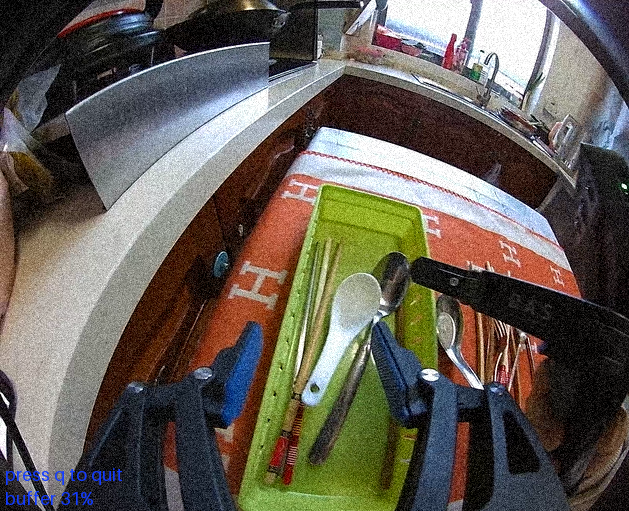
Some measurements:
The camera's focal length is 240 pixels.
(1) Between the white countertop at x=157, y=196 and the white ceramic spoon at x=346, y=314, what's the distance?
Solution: Approx. 0.182 metres.
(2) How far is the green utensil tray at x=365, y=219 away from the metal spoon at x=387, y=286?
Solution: Approx. 0.096 metres.
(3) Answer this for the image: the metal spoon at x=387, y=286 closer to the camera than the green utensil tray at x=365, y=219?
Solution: Yes.
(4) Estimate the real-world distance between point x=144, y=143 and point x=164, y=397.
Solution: Approx. 0.197 metres.
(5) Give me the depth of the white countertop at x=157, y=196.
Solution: Approx. 0.148 metres.
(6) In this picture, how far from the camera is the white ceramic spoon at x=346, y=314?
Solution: Approx. 0.205 metres.
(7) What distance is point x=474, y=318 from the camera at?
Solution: Approx. 0.232 metres.
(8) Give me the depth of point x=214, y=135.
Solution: Approx. 0.207 metres.
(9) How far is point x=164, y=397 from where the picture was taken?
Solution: Approx. 0.065 metres.
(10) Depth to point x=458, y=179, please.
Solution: Approx. 0.419 metres.
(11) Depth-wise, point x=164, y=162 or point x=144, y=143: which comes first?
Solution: Point x=144, y=143.
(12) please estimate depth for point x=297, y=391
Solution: Approx. 0.170 metres.
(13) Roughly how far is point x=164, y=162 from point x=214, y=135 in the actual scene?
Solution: Approx. 0.061 metres.
